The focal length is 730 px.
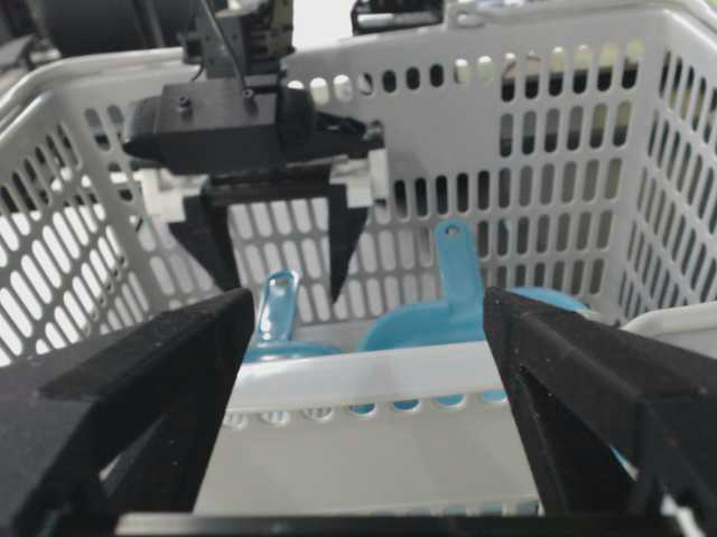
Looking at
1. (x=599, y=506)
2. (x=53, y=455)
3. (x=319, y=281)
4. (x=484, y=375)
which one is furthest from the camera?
(x=319, y=281)

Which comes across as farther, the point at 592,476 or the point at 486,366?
the point at 486,366

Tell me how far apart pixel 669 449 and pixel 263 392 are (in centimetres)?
15.2

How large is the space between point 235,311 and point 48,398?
0.201 ft

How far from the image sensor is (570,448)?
12.2 cm

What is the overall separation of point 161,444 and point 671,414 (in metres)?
0.08

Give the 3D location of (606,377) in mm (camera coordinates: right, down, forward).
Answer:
(34, 13, 99)

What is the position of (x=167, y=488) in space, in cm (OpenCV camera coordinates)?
(-3.1, 3.4, 12.0)

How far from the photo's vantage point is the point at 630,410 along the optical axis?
9.4cm

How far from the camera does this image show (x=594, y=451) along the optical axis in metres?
0.12

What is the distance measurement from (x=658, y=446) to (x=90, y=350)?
78 mm

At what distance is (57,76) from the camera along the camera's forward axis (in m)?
0.45

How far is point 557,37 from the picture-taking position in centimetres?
41.9

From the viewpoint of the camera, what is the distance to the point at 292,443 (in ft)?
0.85

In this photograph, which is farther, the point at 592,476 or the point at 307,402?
the point at 307,402

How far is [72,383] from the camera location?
9.3 cm

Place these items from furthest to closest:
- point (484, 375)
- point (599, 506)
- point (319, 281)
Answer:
1. point (319, 281)
2. point (484, 375)
3. point (599, 506)

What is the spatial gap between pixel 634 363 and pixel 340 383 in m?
0.13

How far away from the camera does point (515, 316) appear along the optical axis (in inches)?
5.33

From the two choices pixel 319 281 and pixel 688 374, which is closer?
pixel 688 374

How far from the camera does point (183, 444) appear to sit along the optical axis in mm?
128

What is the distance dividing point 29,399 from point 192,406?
4.6 centimetres

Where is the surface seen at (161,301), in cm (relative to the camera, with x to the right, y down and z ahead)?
(-14.5, 1.7, 55.1)
